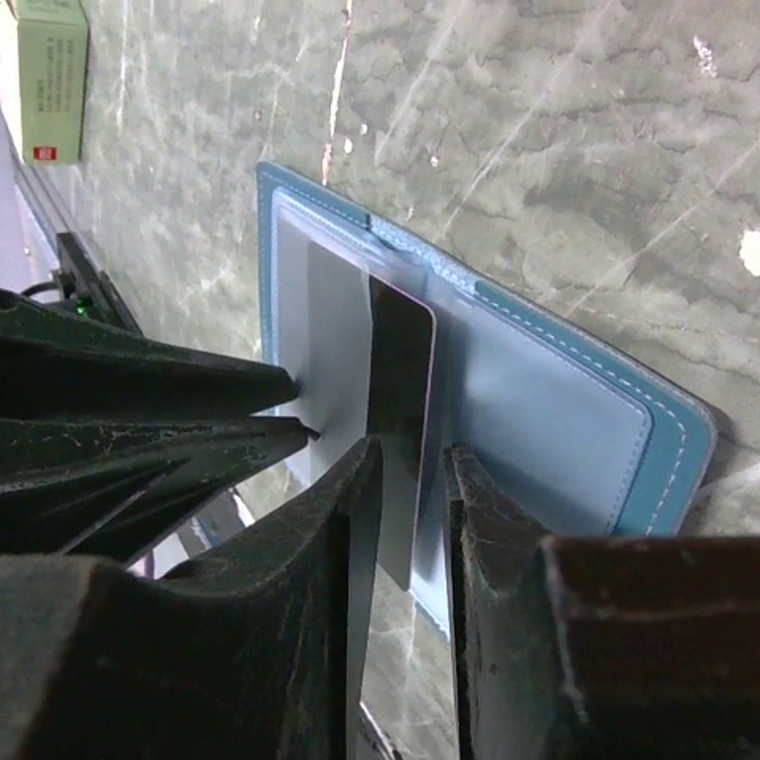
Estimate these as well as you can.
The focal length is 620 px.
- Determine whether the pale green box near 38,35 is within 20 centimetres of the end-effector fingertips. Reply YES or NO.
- NO.
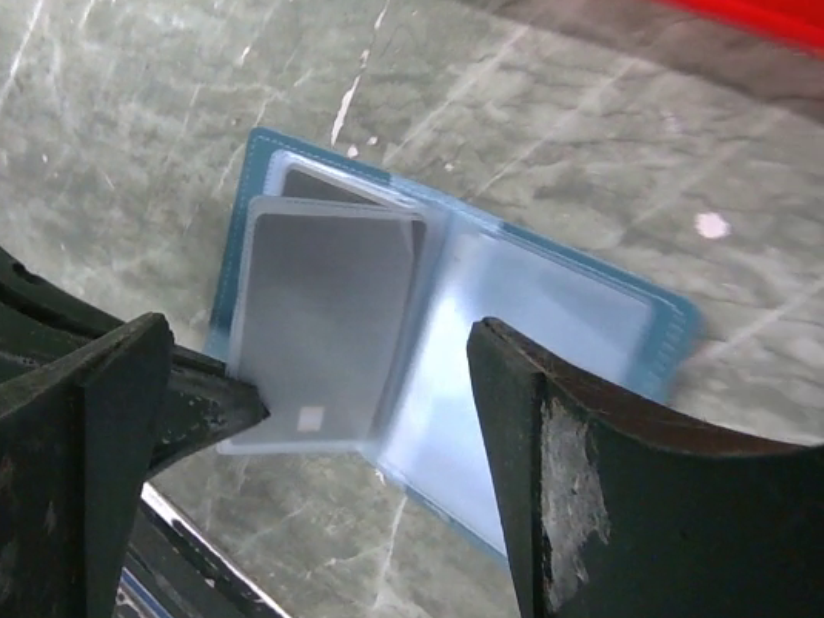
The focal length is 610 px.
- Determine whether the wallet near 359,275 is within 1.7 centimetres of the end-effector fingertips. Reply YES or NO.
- NO.
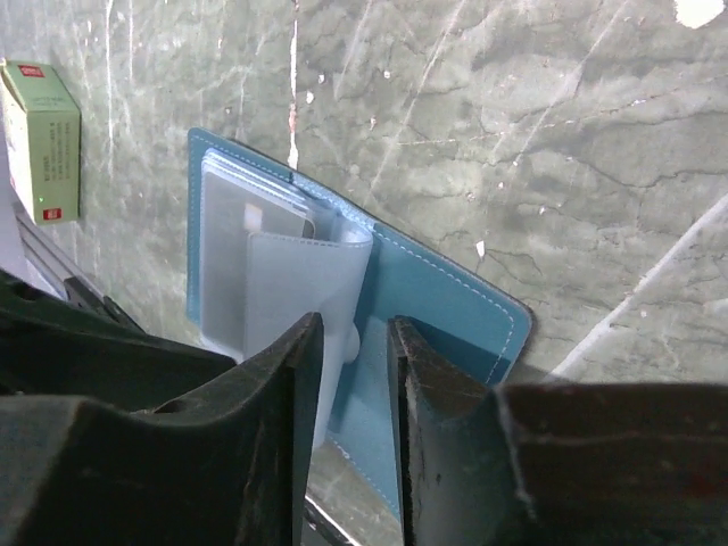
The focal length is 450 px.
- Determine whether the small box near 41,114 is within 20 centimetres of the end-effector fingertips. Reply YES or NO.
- NO.
